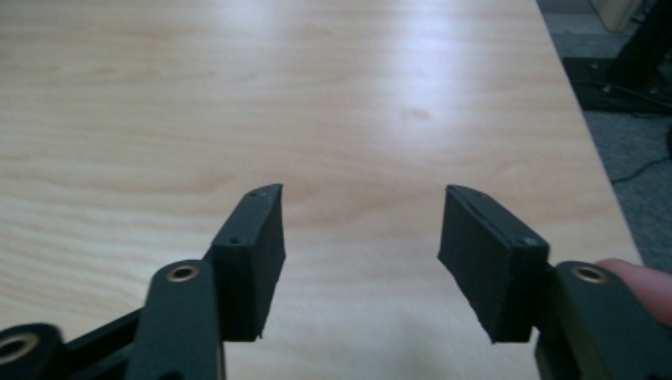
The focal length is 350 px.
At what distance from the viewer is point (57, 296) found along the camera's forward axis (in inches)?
6.20

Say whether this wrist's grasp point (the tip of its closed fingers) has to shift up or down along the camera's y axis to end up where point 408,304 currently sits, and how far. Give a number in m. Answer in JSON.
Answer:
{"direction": "down", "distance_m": 0.042}

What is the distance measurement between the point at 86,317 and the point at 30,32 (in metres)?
0.321

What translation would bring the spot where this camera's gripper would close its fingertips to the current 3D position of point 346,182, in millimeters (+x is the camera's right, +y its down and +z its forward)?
(-3, -10, 75)

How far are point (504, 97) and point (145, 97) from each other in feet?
0.817

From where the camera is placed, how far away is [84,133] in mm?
227

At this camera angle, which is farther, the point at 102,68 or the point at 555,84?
the point at 102,68

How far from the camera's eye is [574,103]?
0.214 metres

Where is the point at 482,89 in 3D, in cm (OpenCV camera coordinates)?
(9.8, -6.7, 22.9)

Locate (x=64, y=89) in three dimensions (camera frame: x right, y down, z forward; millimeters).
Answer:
(-207, -77, 261)

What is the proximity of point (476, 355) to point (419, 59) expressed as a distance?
0.664 ft

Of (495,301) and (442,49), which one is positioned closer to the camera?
(495,301)

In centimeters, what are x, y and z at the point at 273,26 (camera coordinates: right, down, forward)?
(-5.4, -14.3, 30.0)

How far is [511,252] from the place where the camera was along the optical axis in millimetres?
69

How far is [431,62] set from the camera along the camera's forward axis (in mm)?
251

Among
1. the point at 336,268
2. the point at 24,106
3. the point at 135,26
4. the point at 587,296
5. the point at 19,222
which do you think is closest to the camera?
the point at 587,296

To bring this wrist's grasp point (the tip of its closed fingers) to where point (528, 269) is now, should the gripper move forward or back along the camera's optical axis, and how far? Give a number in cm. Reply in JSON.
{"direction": "back", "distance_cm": 4.3}

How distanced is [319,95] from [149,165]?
0.116 m

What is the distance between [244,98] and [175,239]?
0.112 metres

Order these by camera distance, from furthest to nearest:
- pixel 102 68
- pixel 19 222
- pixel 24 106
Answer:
pixel 102 68
pixel 24 106
pixel 19 222

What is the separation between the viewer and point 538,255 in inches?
2.70

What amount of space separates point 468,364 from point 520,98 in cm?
16.9

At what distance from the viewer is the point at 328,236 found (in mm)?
168

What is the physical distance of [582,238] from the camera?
15.9cm

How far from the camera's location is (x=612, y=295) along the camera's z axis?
0.197 feet

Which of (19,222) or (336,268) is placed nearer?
(336,268)

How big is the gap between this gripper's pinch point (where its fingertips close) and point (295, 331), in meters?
0.065
